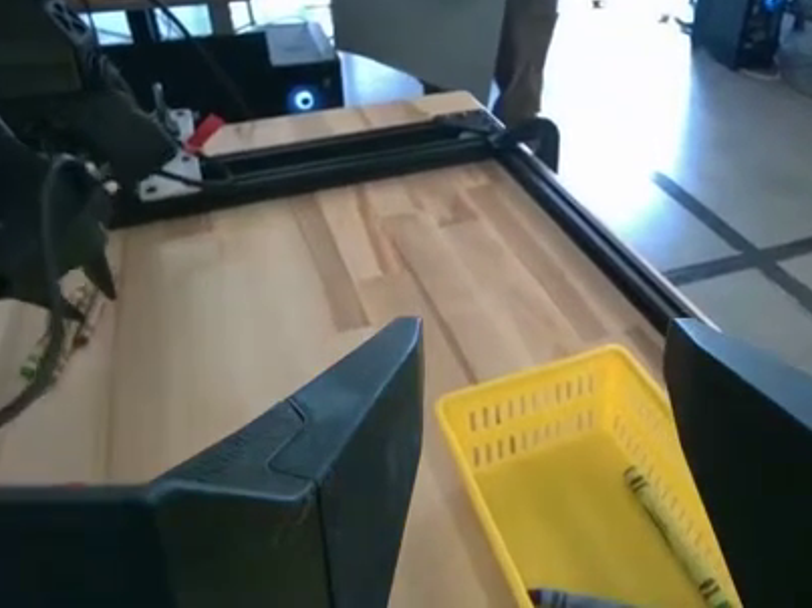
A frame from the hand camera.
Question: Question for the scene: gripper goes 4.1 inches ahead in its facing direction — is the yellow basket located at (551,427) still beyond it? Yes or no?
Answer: Yes

